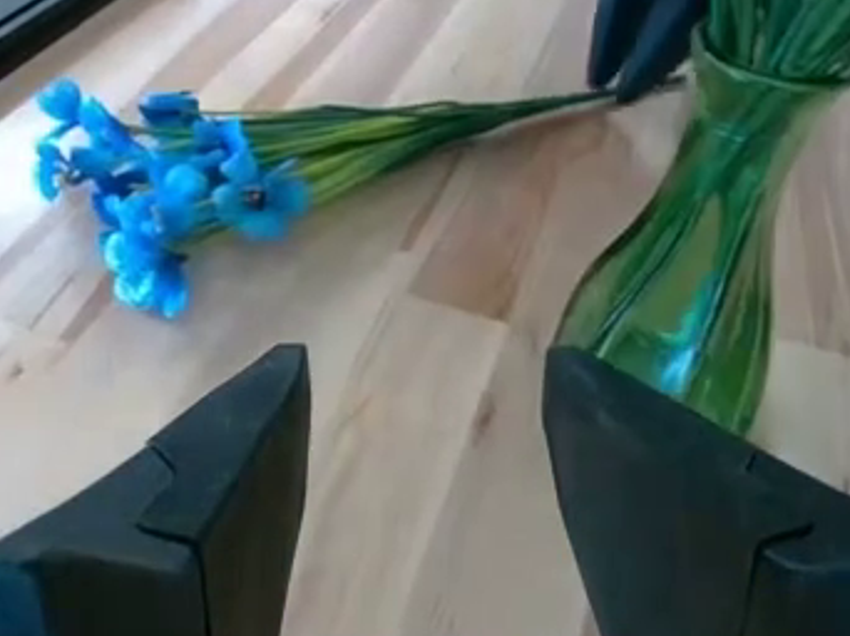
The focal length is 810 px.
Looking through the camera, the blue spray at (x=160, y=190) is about two hundred eighty-three millimetres away.
